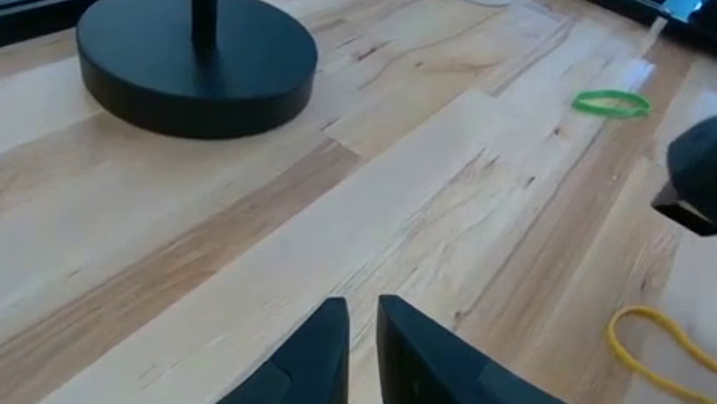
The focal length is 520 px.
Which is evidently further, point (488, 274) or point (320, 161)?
point (320, 161)

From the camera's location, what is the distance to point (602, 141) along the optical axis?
40.9 centimetres

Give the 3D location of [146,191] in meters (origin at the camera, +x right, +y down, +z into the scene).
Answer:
(-0.111, -0.005, 0.264)

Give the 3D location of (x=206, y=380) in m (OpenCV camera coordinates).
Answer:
(-0.061, 0.071, 0.199)

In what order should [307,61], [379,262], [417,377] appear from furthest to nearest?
[307,61] > [379,262] > [417,377]

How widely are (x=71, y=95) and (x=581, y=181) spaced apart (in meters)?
0.334

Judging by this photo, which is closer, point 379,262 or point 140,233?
point 140,233

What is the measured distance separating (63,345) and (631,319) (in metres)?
0.273

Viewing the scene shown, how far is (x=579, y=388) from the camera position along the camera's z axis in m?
0.239

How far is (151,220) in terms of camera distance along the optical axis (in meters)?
0.251

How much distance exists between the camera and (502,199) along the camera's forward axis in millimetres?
329

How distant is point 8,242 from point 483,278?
0.231 meters

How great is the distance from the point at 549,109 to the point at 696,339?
0.209 meters

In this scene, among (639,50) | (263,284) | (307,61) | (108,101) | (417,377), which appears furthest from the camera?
(639,50)

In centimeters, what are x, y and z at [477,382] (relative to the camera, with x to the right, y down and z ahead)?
(1.6, 2.4, 6.9)

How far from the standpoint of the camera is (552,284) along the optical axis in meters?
0.284

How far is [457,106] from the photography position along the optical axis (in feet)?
1.310

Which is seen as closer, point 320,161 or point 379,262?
point 379,262

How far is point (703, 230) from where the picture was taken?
0.243 meters

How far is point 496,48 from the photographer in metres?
0.490

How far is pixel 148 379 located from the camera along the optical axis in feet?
0.635

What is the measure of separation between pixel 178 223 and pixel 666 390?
248mm

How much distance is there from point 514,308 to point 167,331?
0.168 metres
